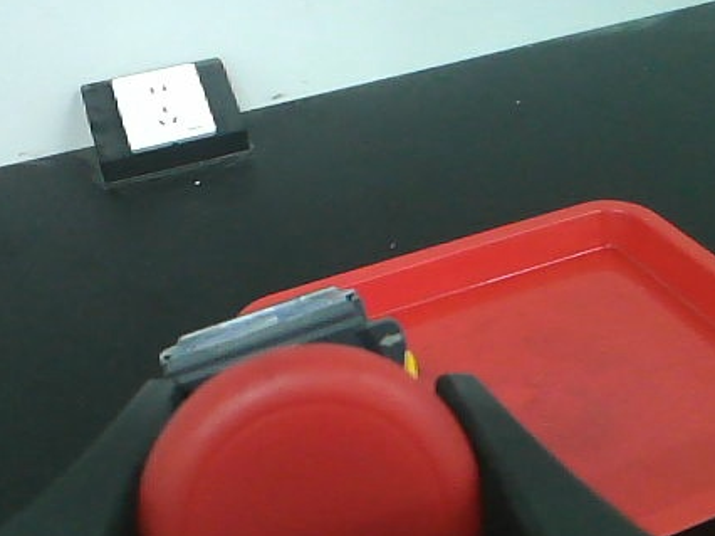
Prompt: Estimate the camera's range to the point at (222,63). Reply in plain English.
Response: The depth of the point at (222,63) is 86.5 cm.

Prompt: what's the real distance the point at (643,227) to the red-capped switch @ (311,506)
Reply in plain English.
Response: The actual distance between the point at (643,227) and the red-capped switch @ (311,506) is close to 58.1 cm.

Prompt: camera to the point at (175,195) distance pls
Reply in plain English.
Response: The depth of the point at (175,195) is 76.7 cm.

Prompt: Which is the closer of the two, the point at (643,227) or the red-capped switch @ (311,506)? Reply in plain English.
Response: For the point at (643,227) versus the red-capped switch @ (311,506), closer to the camera is the red-capped switch @ (311,506).

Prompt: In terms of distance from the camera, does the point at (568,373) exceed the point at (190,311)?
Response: no

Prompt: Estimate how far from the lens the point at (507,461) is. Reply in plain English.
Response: Seen from the camera, the point at (507,461) lies at a depth of 9.5 cm.

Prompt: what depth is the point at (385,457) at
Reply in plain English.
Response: The z-distance from the camera to the point at (385,457) is 9.4 cm.

